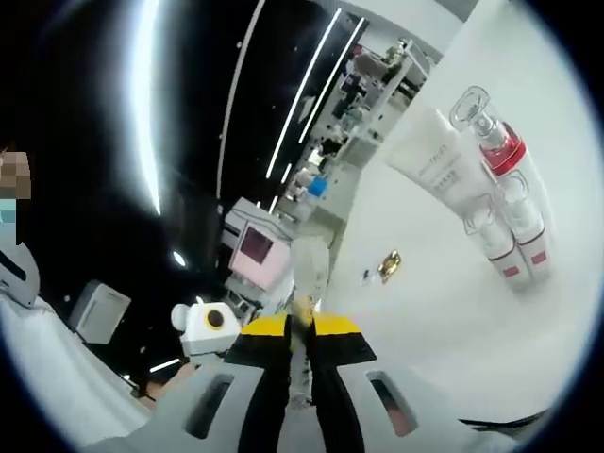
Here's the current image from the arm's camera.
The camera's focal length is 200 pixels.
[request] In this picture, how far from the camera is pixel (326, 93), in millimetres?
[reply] 4014
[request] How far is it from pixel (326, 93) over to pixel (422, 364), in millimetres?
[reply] 5151
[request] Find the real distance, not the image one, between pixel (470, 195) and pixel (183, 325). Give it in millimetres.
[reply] 324
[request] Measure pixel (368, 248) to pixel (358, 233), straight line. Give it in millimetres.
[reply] 162
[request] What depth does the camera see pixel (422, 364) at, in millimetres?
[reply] 171
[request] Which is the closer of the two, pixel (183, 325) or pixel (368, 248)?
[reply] pixel (183, 325)
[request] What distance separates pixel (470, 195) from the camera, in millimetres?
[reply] 108
